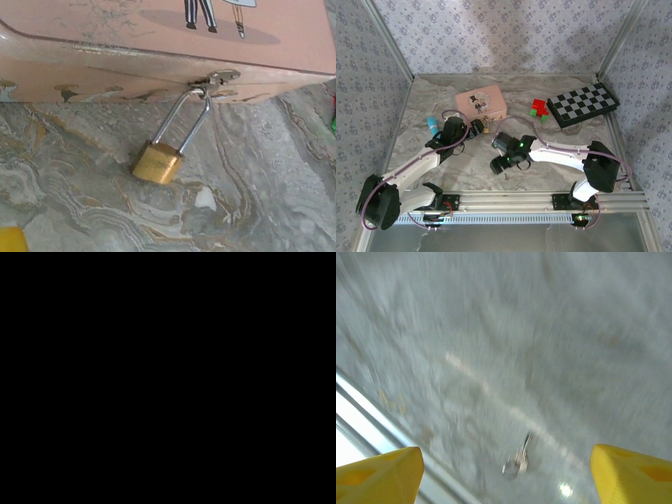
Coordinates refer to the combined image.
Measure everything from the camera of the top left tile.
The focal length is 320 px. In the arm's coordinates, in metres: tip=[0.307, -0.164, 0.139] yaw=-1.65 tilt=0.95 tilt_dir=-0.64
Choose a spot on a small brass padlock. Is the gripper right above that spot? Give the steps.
Small brass padlock: pixel (158, 163)
Where the gripper would land: (61, 234)
Offset right in the image ~ 0.052 m
Offset up in the image ~ 0.045 m
Image right, in the arm's axes = (cos(yaw), sin(yaw)) = (cos(-1.65), sin(-1.65)) = (-0.079, -0.997)
Image up, in the arm's axes = (-sin(yaw), cos(yaw)) = (0.997, -0.079)
Move = offset right * image right + offset up * image up = 0.052 * (-0.079, -0.997) + 0.045 * (0.997, -0.079) = (0.041, -0.055) m
Target = tip + move = (0.307, -0.164) + (0.041, -0.055) = (0.348, -0.219) m
Length of the move = sqrt(0.041**2 + (-0.055)**2) = 0.069 m
Lined up (within 0.02 m)? 0.069 >= 0.02, so no
